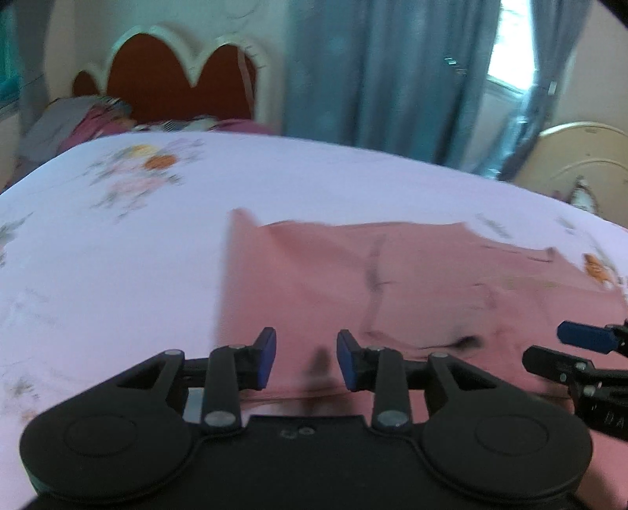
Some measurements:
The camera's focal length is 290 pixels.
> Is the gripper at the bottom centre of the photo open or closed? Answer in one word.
Open
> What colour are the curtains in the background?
The curtains are greyish blue.
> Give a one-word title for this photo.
Bedroom
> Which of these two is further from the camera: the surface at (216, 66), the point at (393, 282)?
the surface at (216, 66)
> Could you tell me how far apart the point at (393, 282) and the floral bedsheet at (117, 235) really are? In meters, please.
around 0.282m
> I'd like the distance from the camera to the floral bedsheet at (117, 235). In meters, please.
around 0.266m
